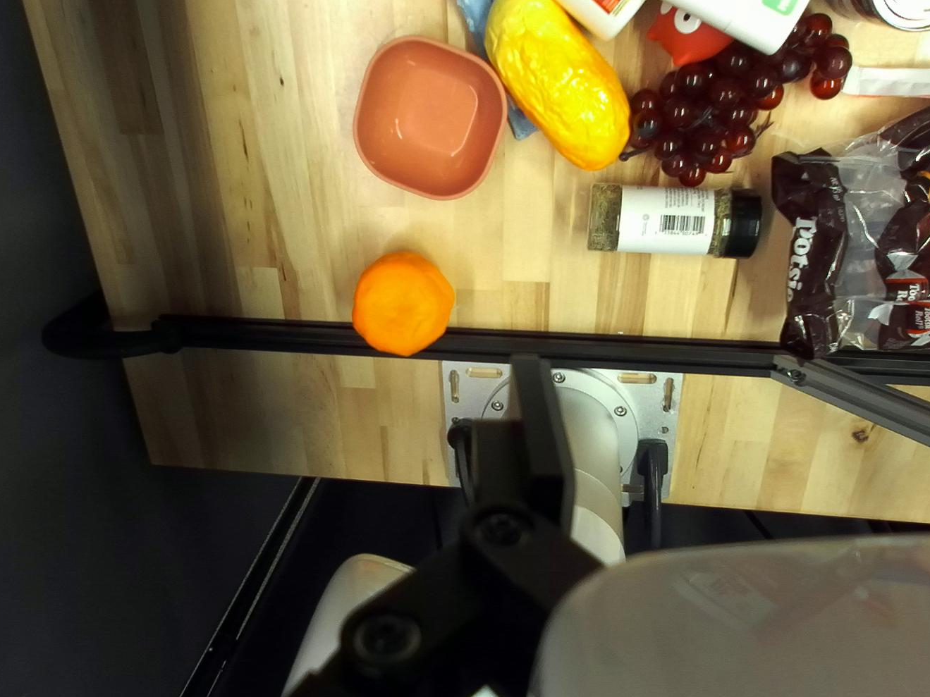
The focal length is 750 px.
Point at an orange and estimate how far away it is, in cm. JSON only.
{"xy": [405, 291], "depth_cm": 51.7}
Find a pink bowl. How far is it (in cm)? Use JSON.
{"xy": [433, 95], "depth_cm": 48.9}
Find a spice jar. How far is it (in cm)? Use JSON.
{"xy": [649, 220], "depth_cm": 47.3}
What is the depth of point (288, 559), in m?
1.005
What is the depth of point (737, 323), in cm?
54.6
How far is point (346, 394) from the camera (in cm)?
63.2
